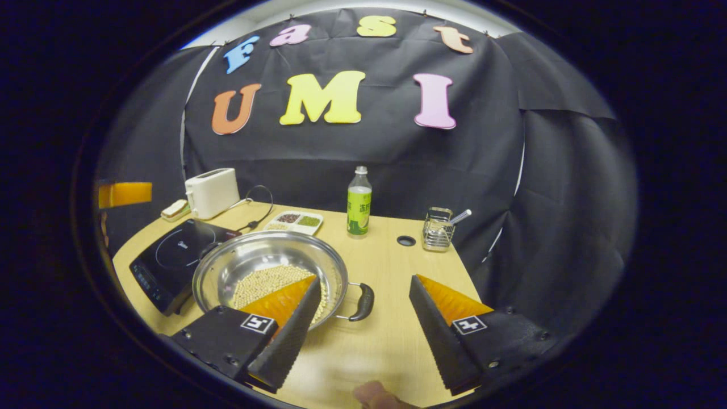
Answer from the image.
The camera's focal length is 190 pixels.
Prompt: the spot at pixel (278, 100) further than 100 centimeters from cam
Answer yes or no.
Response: No

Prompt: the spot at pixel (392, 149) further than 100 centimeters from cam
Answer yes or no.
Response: No

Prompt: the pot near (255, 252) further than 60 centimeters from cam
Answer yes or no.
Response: No

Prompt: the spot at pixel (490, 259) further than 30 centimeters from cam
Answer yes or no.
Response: Yes

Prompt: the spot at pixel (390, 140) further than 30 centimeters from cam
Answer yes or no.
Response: Yes

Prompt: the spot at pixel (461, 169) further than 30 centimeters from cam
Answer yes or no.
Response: Yes

